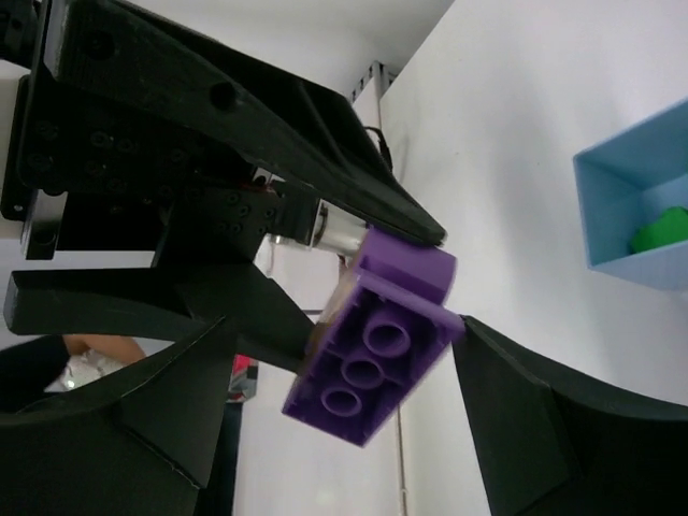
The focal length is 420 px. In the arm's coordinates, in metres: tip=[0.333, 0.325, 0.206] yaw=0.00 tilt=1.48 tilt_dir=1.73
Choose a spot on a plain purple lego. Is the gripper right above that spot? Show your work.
Plain purple lego: pixel (383, 330)
Going straight down, the gripper lands at: (343, 324)
Error right in the image ≈ 0.025 m
Error up in the image ≈ -0.011 m
Image right, in the arm's axes = (cos(yaw), sin(yaw)) = (cos(0.00), sin(0.00)) = (1.000, 0.000)
Image up, in the arm's axes = (-sin(yaw), cos(yaw)) = (0.000, 1.000)
Move = error right × image right + error up × image up = 0.025 × (1.000, 0.000) + (-0.011) × (0.000, 1.000) = (0.025, -0.011) m
New position = tip + move = (0.333, 0.325) + (0.025, -0.011) = (0.358, 0.314) m
Distance to move = √(0.025² + (-0.011)²) = 0.027 m
Lined up (within 0.02 m)? 0.027 ≥ 0.02, so no
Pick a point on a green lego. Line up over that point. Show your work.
Green lego: pixel (670, 230)
Going straight down, the gripper lands at: (343, 324)
Error right in the image ≈ 0.047 m
Error up in the image ≈ 0.074 m
Image right, in the arm's axes = (cos(yaw), sin(yaw)) = (cos(0.00), sin(0.00)) = (1.000, 0.000)
Image up, in the arm's axes = (-sin(yaw), cos(yaw)) = (0.000, 1.000)
Move = error right × image right + error up × image up = 0.047 × (1.000, 0.000) + 0.074 × (0.000, 1.000) = (0.047, 0.074) m
New position = tip + move = (0.333, 0.325) + (0.047, 0.074) = (0.380, 0.399) m
Distance to move = √(0.047² + 0.074²) = 0.088 m
Lined up to begin with (within 0.02 m)? 0.088 ≥ 0.02, so no
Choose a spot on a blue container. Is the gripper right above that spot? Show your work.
Blue container: pixel (631, 176)
Going straight down, the gripper lands at: (343, 324)
Error right in the image ≈ 0.040 m
Error up in the image ≈ 0.120 m
Image right, in the arm's axes = (cos(yaw), sin(yaw)) = (cos(0.00), sin(0.00)) = (1.000, 0.000)
Image up, in the arm's axes = (-sin(yaw), cos(yaw)) = (0.000, 1.000)
Move = error right × image right + error up × image up = 0.040 × (1.000, 0.000) + 0.120 × (0.000, 1.000) = (0.040, 0.120) m
New position = tip + move = (0.333, 0.325) + (0.040, 0.120) = (0.373, 0.445) m
Distance to move = √(0.040² + 0.120²) = 0.126 m
Lined up (within 0.02 m)? 0.126 ≥ 0.02, so no
